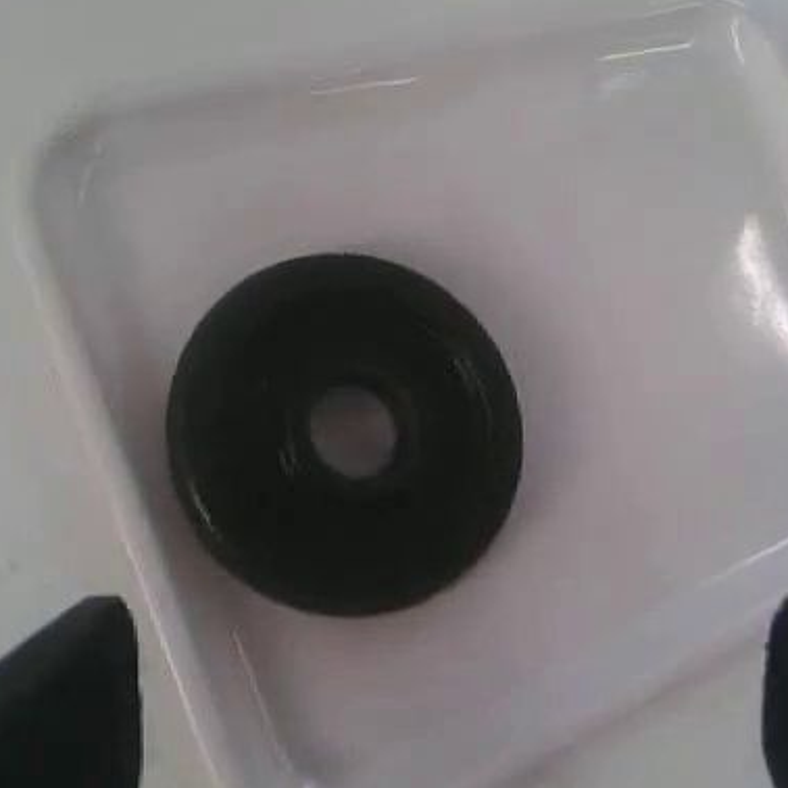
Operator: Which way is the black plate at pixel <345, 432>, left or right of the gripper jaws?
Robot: left
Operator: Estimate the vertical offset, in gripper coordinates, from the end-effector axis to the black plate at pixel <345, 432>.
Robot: 1.5 inches down
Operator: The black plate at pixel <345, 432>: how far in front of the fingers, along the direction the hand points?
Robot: ~6.5 inches
